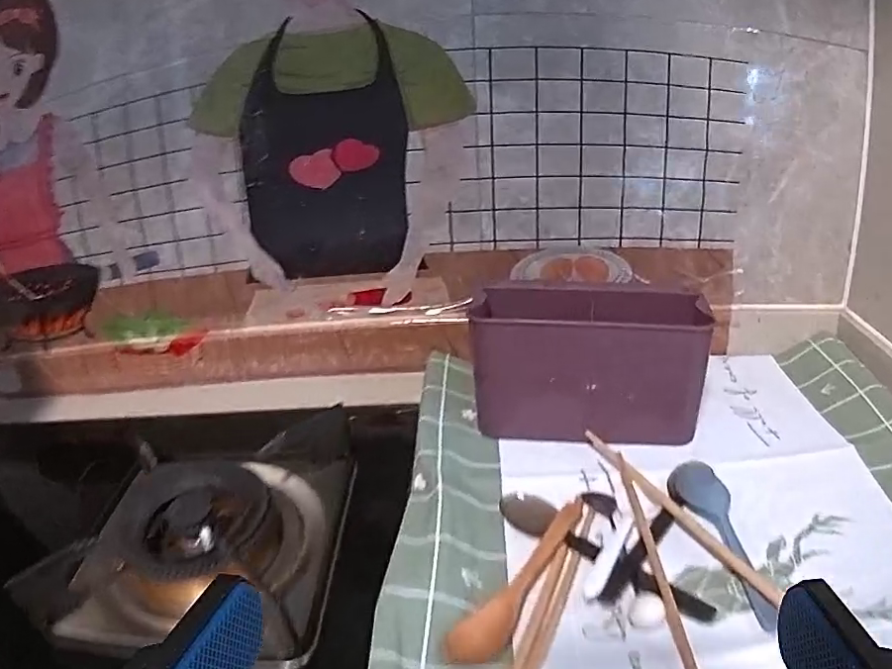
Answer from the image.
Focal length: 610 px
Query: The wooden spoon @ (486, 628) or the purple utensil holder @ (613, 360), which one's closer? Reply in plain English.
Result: Between the purple utensil holder @ (613, 360) and the wooden spoon @ (486, 628), the one more in the foreground is the wooden spoon.
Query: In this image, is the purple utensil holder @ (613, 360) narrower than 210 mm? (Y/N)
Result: Y
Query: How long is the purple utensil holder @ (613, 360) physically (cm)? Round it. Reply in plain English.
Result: The object referred to as the purple utensil holder @ (613, 360) is roughly 18 cm long.
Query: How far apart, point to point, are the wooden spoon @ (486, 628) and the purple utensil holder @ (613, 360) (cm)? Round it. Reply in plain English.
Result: The segment joining the wooden spoon @ (486, 628) and the purple utensil holder @ (613, 360) has a length of 22 cm.
